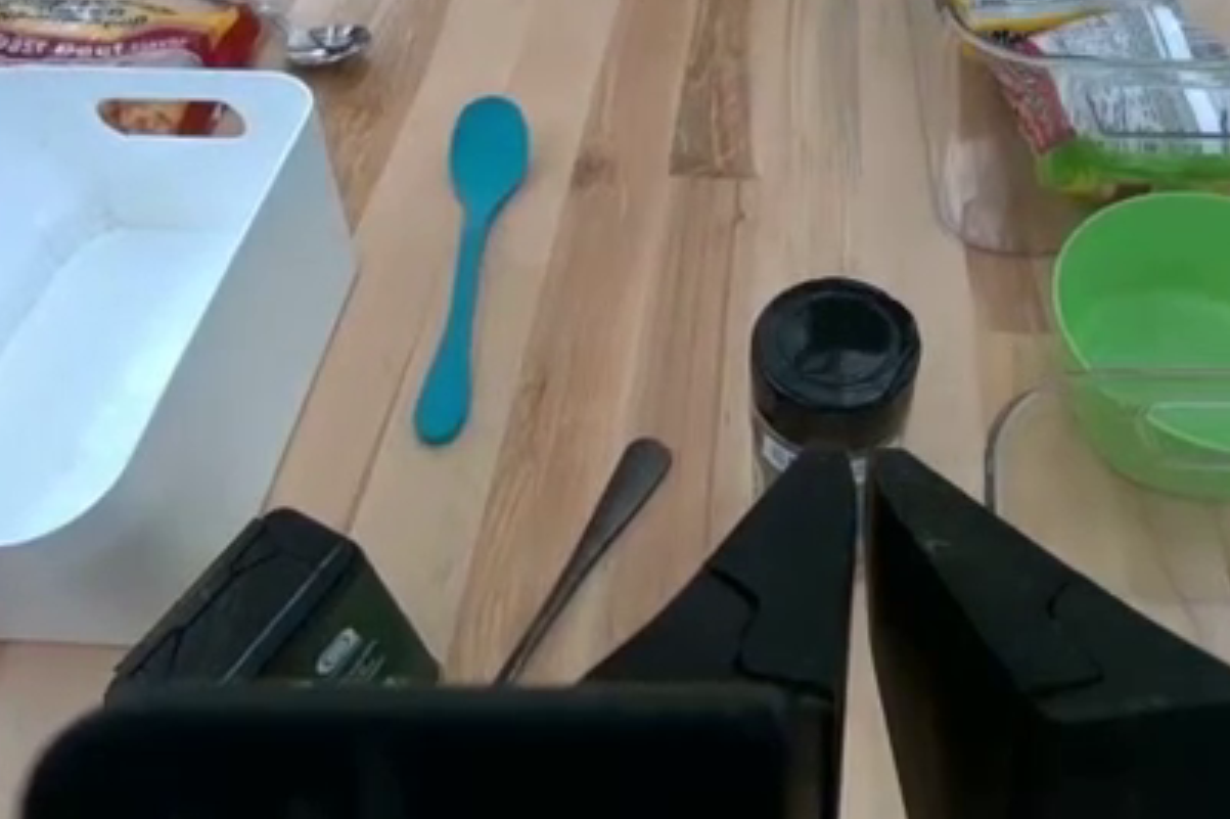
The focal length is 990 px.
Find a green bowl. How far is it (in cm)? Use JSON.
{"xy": [1200, 283], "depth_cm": 39.7}
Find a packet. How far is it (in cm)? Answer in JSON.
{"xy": [26, 26], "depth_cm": 44.5}
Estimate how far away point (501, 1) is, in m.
0.55
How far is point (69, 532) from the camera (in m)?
0.25
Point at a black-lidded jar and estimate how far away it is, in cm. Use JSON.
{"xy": [838, 348], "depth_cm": 25.6}
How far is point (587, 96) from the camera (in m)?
0.49
